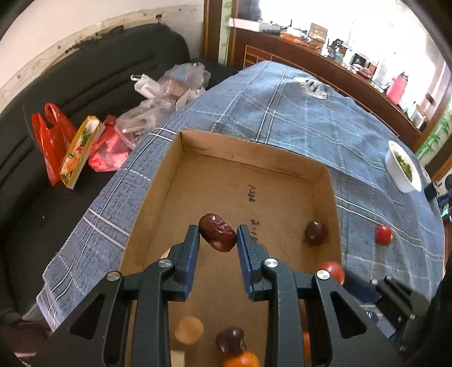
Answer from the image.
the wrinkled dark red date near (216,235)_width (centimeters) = 2
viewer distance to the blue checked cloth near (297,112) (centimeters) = 33
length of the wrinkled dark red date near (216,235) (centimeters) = 3
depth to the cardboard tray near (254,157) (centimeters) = 22
